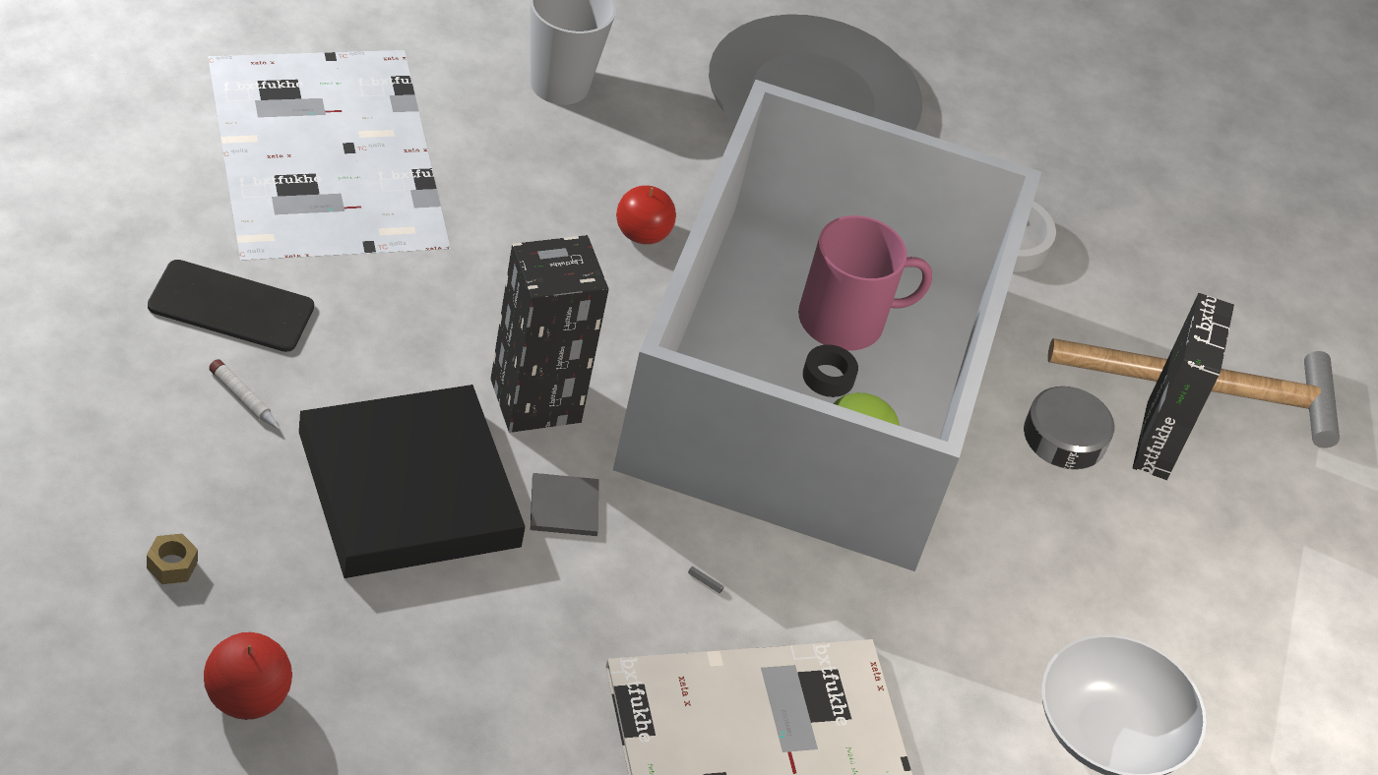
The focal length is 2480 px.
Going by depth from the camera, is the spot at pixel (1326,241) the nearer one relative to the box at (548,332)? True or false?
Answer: false
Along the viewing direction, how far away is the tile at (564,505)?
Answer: 2.30 m
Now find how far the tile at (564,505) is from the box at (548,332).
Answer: 0.16 m
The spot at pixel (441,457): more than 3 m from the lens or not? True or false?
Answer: false
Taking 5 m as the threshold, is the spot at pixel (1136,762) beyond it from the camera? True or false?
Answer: false
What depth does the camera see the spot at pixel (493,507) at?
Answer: 2.25 m
